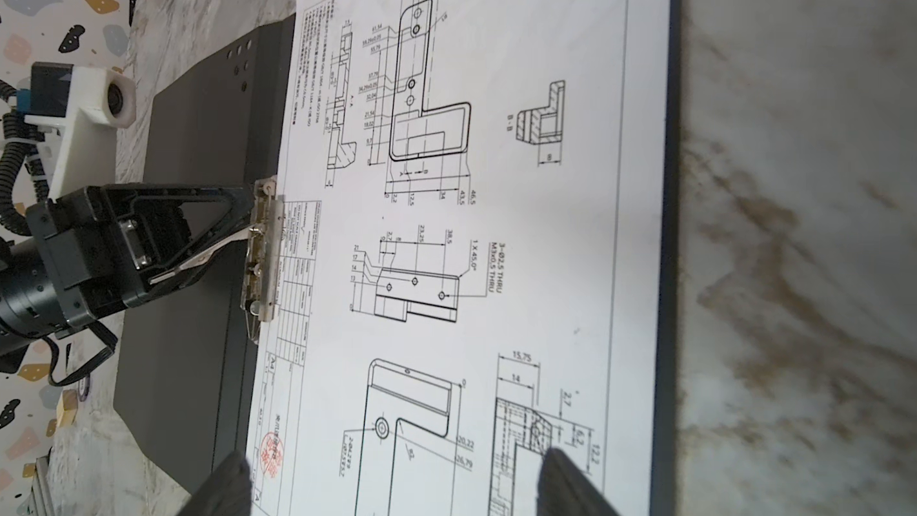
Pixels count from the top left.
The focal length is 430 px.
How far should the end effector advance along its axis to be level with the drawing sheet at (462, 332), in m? 0.071 m
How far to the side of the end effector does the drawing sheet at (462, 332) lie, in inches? 1.1 in right
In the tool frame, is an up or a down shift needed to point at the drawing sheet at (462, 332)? down
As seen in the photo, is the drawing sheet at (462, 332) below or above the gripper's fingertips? above
